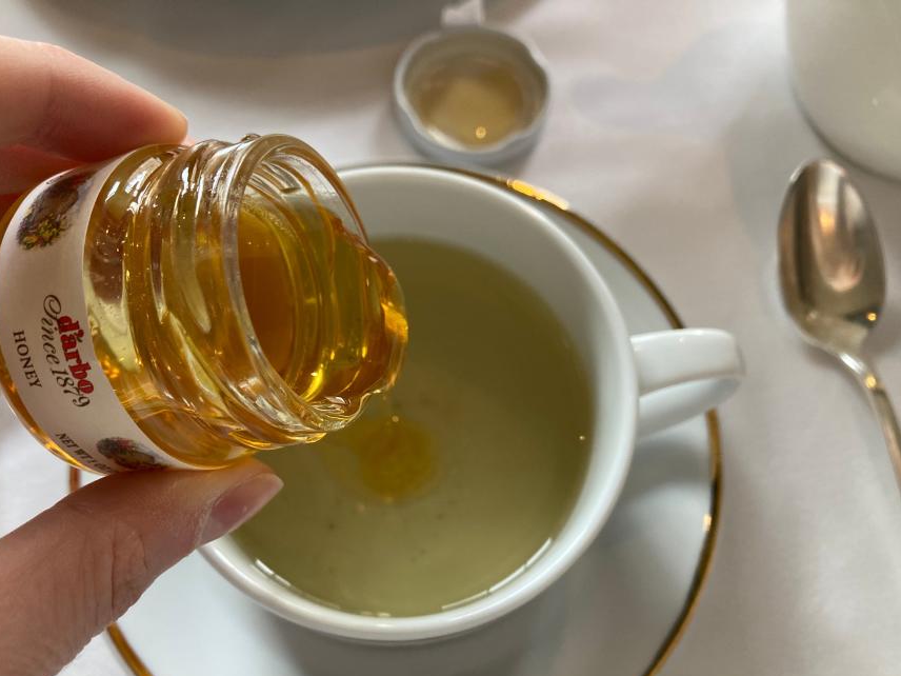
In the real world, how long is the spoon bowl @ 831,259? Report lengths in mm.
Roughly 42 millimetres at its longest.

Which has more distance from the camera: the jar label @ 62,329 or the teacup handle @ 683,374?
The teacup handle is farther.

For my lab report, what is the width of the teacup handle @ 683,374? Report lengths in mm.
About 22 millimetres, judging by the image.

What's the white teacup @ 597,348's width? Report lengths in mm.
82 millimetres wide.

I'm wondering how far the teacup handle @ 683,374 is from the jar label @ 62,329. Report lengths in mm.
Roughly 114 millimetres.

